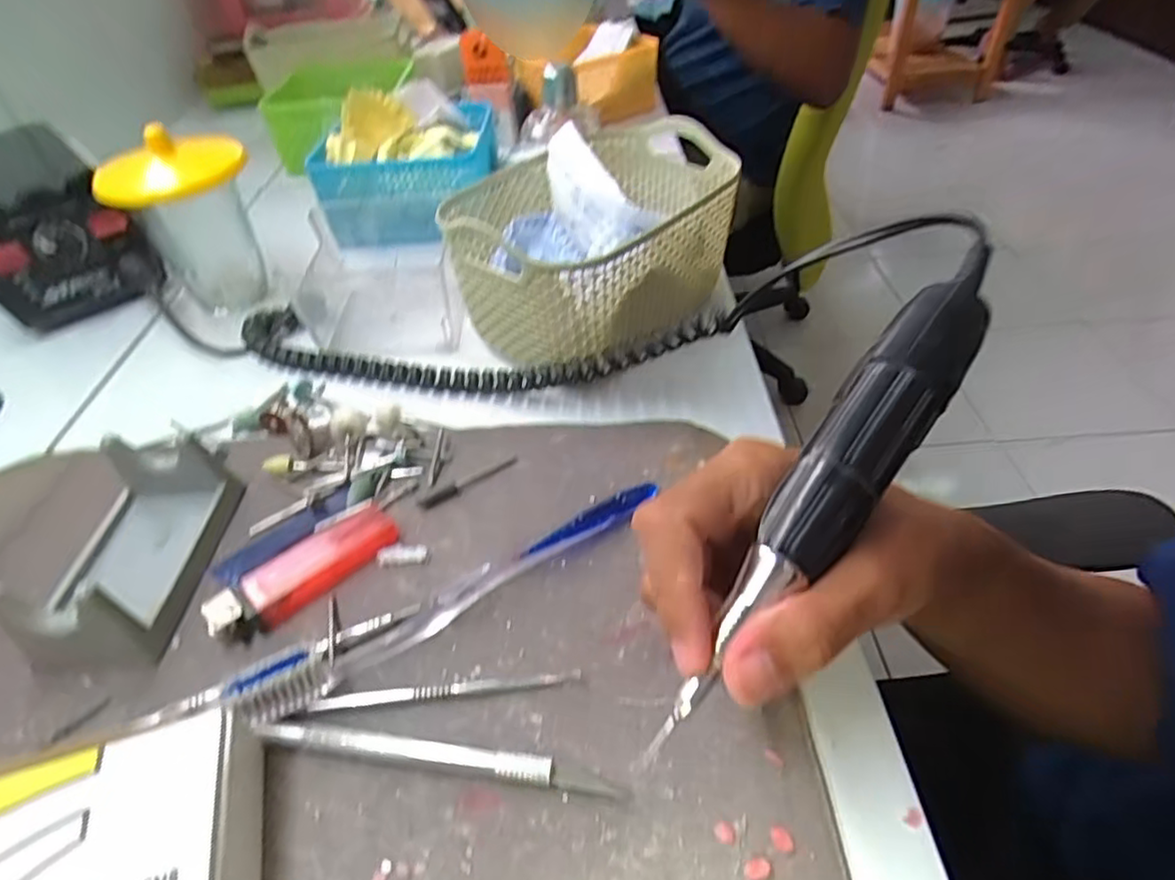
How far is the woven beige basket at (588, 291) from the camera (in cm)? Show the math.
Opposite edges: (455, 280), (741, 168)
Physical size parallel to the image plane ≈ 18.4 cm
Size in the image = √((741 - 455)² + (280 - 168)²) = 307 px
Focal length ≈ 660 px
Depth = focal length × physical size / size in the image = 660 × 18.4 / 307 = 39.6 cm
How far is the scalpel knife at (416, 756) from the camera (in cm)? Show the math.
Opposite edges: (252, 730), (620, 787)
Physical size parallel to the image plane ≈ 12.6 cm
Size in the image = √((620 - 252)² + (787 - 730)²) = 372 px
Depth = focal length × physical size / size in the image = 660 × 12.6 / 372 = 22.4 cm
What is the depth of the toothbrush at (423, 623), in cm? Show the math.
Opposite edges: (227, 707), (655, 494)
Physical size parallel to the image plane ≈ 19.3 cm
Size in the image = √((655 - 227)² + (707 - 494)²) = 478 px
Depth = focal length × physical size / size in the image = 660 × 19.3 / 478 = 26.6 cm
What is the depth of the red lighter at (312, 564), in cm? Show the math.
Opposite edges: (210, 635), (390, 515)
Physical size parallel to the image plane ≈ 9.2 cm
Size in the image = √((390 - 210)² + (635 - 515)²) = 216 px
Depth = focal length × physical size / size in the image = 660 × 9.2 / 216 = 28.1 cm
